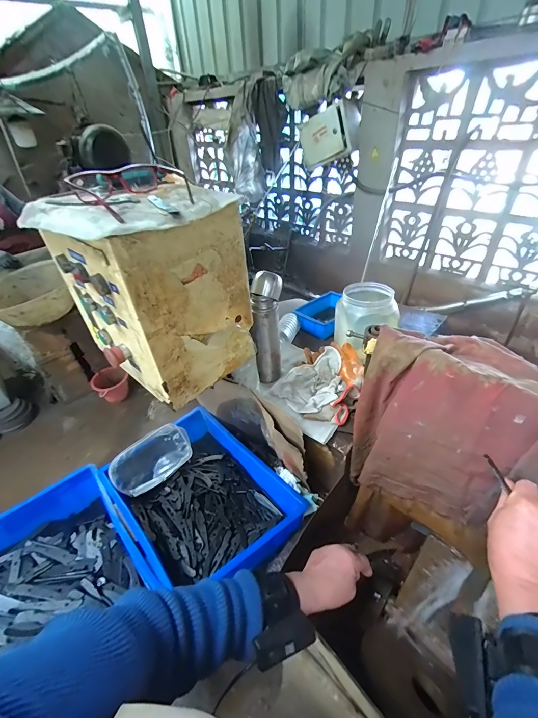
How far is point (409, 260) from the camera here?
2.38 m

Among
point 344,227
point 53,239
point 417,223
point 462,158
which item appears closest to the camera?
point 53,239

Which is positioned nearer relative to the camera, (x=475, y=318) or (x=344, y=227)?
(x=475, y=318)

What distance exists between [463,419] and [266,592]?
0.35m

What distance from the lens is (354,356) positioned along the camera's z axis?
2.350 ft

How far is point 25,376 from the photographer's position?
2.12 meters

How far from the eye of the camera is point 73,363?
1.96 meters

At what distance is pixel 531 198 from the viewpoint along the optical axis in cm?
177.2

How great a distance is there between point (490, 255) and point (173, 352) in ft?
7.49

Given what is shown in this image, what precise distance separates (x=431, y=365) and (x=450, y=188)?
2062 millimetres

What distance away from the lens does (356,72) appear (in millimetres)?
2040

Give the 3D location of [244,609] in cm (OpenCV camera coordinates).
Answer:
(-2.9, 30.0, 38.4)

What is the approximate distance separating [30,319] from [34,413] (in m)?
0.62

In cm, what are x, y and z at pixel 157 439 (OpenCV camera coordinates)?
(-28.5, 20.6, 81.7)

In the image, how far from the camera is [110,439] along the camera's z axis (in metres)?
2.01

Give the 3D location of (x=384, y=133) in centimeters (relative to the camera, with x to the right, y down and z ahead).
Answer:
(76.5, -148.5, 211.1)

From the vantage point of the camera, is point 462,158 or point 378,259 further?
point 378,259

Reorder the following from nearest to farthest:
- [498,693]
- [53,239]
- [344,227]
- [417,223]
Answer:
[498,693] < [53,239] < [417,223] < [344,227]

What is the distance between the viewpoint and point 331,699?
0.46m

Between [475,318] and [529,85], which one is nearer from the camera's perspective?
[529,85]

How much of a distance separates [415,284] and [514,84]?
1138 mm

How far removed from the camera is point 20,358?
2095 millimetres

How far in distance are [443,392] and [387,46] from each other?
231.6 centimetres
